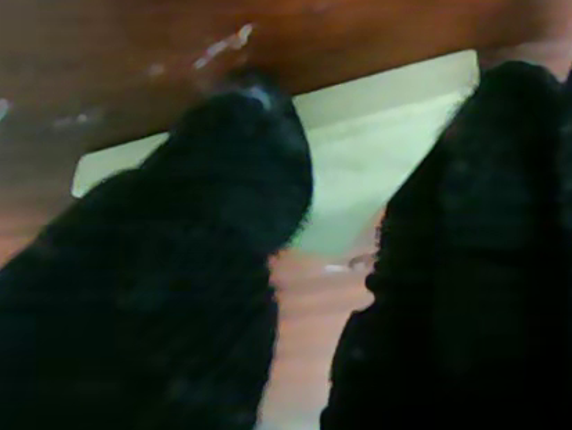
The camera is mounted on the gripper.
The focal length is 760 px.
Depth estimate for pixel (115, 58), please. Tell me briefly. Close to 4.2 in.
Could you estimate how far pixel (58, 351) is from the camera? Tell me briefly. About 2.7 in.
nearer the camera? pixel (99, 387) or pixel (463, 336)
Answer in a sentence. It's pixel (99, 387).
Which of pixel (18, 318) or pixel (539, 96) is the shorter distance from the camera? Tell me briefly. Looks like pixel (18, 318).
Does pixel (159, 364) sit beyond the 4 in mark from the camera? no
